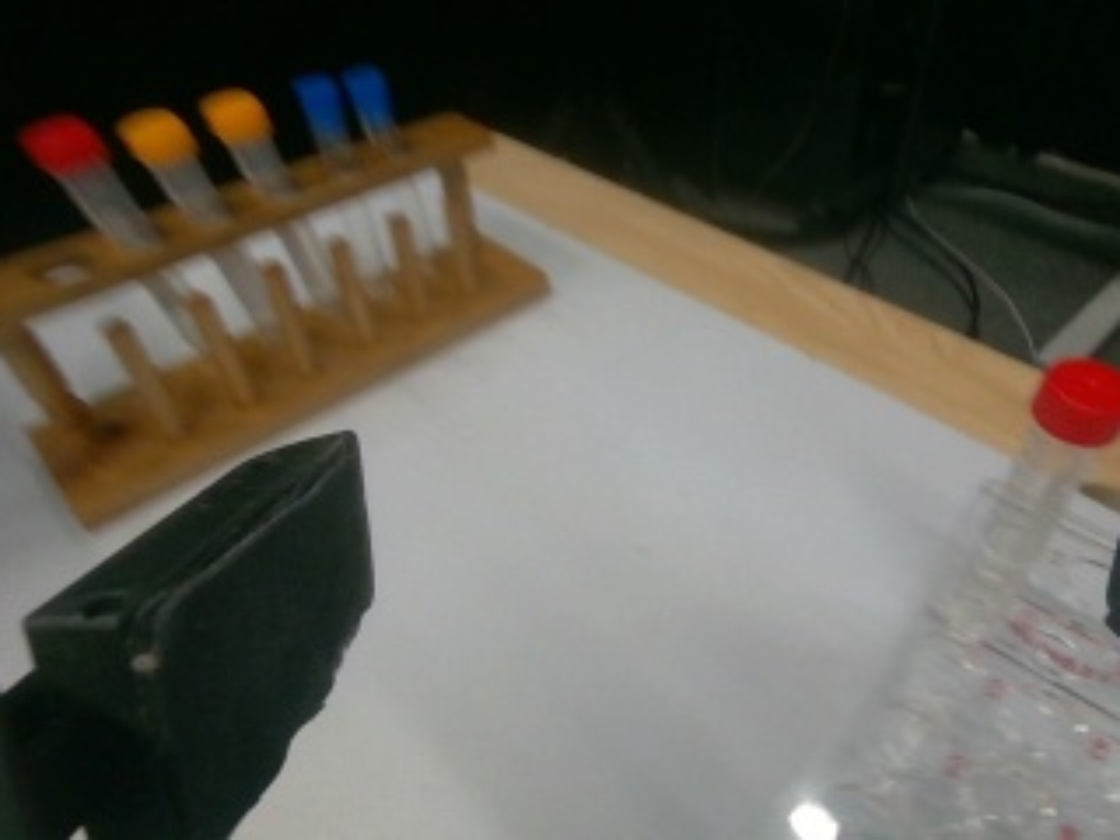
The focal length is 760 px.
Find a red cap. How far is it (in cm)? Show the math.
Position in the image: (1086, 397)
Edge pixels: (1065, 438), (1101, 366)
Size in the image = √((1101 - 1065)² + (438 - 366)²) = 80 px
Real size ≈ 2.0 cm
Distance from the camera = focal length × real size / size in the image = 760 × 2.0 / 80 = 19.0 cm
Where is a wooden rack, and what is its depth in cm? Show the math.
Position in the image: (127, 442)
Edge pixels: (32, 395), (464, 179)
Size in the image = √((464 - 32)² + (395 - 179)²) = 483 px
Real size ≈ 21.3 cm
Distance from the camera = focal length × real size / size in the image = 760 × 21.3 / 483 = 33.5 cm
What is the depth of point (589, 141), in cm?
161.7
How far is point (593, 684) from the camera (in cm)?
25.9
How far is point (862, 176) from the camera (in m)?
1.623
